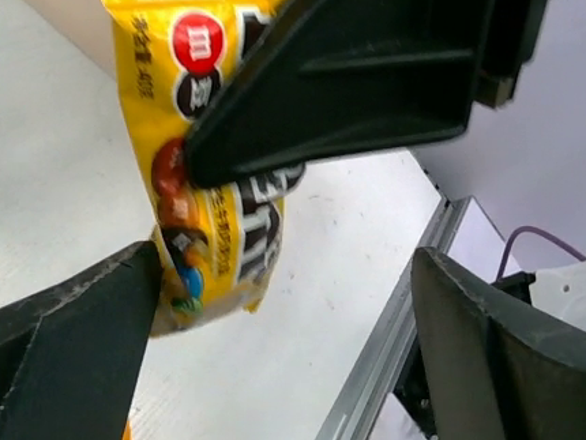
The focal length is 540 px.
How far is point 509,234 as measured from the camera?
83.3 centimetres

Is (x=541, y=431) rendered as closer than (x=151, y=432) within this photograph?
Yes

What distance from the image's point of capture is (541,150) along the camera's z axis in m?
0.736

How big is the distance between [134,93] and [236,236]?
0.042 meters

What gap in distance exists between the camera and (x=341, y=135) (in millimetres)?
138

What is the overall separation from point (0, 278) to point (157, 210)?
0.858 feet

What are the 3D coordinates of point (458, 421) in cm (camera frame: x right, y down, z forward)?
(3.3, 4.0, 10.6)

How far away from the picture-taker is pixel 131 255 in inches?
5.26

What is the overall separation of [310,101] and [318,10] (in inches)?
0.83

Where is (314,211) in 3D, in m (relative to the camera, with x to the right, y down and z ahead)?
(0.022, -0.009, 0.563)

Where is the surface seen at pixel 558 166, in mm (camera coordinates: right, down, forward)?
(373, -75, 739)

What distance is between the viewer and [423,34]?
0.448ft

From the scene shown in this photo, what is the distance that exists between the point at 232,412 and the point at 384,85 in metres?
0.336

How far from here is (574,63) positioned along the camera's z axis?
25.90 inches

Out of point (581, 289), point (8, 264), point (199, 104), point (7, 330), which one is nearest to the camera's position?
point (7, 330)

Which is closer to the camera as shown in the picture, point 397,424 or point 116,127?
point 116,127

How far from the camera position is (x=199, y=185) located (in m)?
0.122

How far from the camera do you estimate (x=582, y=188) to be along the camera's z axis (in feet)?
2.429

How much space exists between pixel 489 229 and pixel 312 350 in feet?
1.491

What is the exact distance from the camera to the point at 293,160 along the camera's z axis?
131mm

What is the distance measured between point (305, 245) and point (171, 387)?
202 millimetres

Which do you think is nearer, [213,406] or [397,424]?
[213,406]

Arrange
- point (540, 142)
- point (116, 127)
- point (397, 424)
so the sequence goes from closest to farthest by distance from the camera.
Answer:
point (116, 127)
point (397, 424)
point (540, 142)
